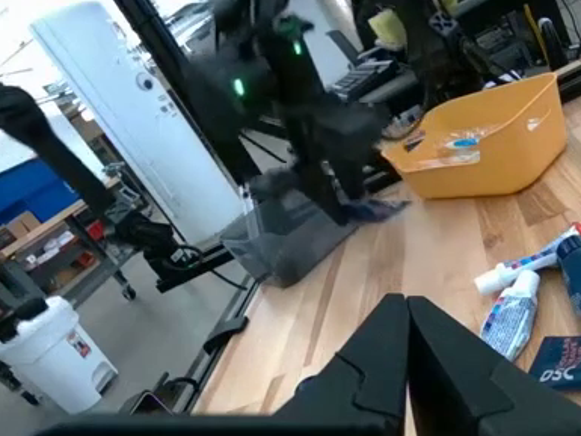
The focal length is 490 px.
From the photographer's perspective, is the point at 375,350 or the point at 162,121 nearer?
the point at 375,350

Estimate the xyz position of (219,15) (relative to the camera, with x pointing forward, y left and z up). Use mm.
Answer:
(484, 65, 192)

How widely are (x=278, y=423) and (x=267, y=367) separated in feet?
1.585

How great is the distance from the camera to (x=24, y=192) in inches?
125.48

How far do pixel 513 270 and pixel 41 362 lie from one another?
2.673m

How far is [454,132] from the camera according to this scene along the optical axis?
2.187 feet

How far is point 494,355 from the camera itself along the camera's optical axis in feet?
0.229

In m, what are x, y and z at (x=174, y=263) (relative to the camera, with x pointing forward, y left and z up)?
(0.954, 0.213, -0.085)

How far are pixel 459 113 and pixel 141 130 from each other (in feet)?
10.507

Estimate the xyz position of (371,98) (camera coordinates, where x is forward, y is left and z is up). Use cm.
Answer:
(119.7, -20.3, 29.3)

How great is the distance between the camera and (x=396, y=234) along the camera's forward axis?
59.7 centimetres

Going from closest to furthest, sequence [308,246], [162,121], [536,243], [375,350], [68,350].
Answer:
[375,350]
[536,243]
[308,246]
[68,350]
[162,121]

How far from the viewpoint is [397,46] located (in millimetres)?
1178

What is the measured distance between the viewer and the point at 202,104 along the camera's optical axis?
0.467 meters

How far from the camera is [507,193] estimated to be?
51.2 cm

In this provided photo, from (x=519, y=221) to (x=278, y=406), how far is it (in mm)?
285

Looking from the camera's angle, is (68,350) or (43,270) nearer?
(68,350)

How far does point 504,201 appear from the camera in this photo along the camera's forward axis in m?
0.505

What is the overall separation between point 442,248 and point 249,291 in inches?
12.53

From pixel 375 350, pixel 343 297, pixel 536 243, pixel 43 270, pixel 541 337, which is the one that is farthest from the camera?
pixel 43 270

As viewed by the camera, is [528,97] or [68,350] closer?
[528,97]

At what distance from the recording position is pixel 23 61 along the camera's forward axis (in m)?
4.066

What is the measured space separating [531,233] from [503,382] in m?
0.412
